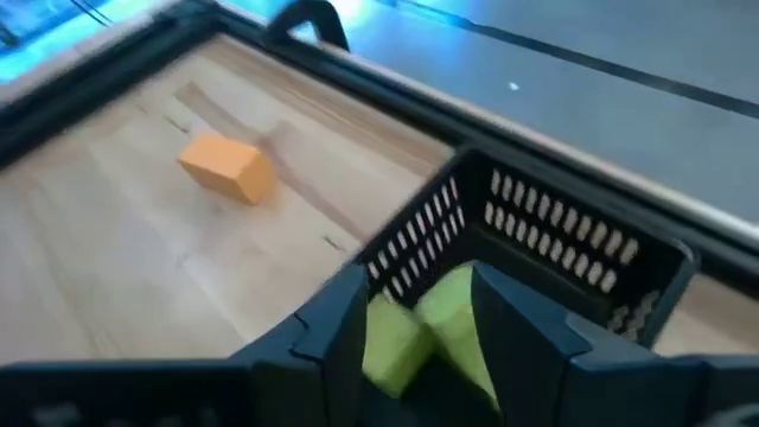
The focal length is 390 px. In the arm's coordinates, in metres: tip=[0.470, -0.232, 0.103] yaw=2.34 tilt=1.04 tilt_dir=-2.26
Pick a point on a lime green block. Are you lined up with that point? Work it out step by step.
Lime green block: pixel (399, 338)
Going straight down, the gripper lands at: (449, 378)
Error right in the image ≈ -0.019 m
Error up in the image ≈ 0.010 m
Image right, in the arm's axes = (cos(yaw), sin(yaw)) = (cos(2.34), sin(2.34)) = (-0.696, 0.718)
Image up, in the arm's axes = (-sin(yaw), cos(yaw)) = (-0.718, -0.696)
Move = error right × image right + error up × image up = -0.019 × (-0.696, 0.718) + 0.010 × (-0.718, -0.696) = (0.006, -0.021) m
Target = tip + move = (0.470, -0.232) + (0.006, -0.021) = (0.476, -0.253) m
Length of the move = √(0.006² + (-0.021)²) = 0.022 m
Lined up (within 0.02 m)? 0.022 ≥ 0.02, so no
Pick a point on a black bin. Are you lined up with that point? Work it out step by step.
Black bin: pixel (504, 212)
Going straight down, the gripper lands at: (449, 378)
Error right in the image ≈ 0.040 m
Error up in the image ≈ 0.079 m
Image right, in the arm's axes = (cos(yaw), sin(yaw)) = (cos(2.34), sin(2.34)) = (-0.696, 0.718)
Image up, in the arm's axes = (-sin(yaw), cos(yaw)) = (-0.718, -0.696)
Move = error right × image right + error up × image up = 0.040 × (-0.696, 0.718) + 0.079 × (-0.718, -0.696) = (-0.085, -0.026) m
Target = tip + move = (0.470, -0.232) + (-0.085, -0.026) = (0.385, -0.258) m
Length of the move = √((-0.085)² + (-0.026)²) = 0.089 m
Lined up (within 0.02 m)? 0.089 ≥ 0.02, so no
